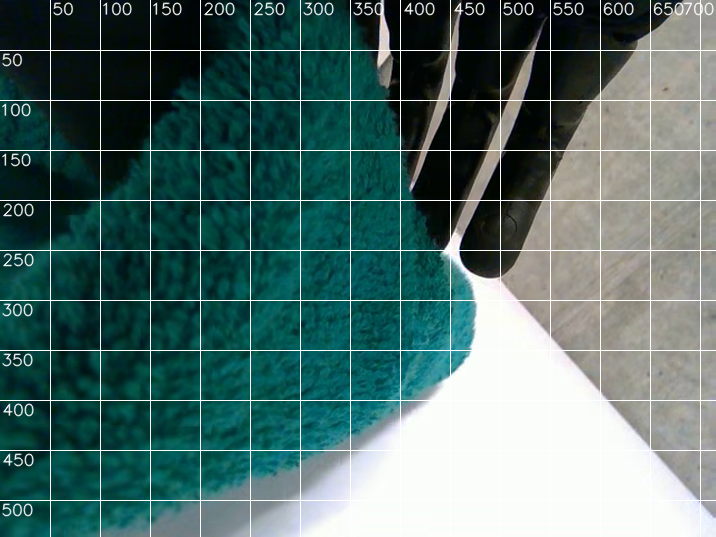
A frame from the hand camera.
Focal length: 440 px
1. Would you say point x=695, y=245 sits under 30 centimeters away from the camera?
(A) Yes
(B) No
B
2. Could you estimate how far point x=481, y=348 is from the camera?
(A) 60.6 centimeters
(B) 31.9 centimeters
B
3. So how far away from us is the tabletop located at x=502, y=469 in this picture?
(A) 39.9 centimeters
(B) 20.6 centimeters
B
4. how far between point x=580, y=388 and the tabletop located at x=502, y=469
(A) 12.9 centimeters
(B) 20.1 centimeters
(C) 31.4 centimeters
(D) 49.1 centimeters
C
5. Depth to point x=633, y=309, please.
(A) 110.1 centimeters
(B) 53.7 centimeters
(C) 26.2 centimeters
B
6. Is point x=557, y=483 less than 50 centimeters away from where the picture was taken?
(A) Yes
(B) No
A
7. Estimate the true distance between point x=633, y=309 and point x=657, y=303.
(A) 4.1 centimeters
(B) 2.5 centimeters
B
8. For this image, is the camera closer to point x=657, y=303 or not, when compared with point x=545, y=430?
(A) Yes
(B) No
B
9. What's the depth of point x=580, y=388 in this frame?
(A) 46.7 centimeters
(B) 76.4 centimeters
A
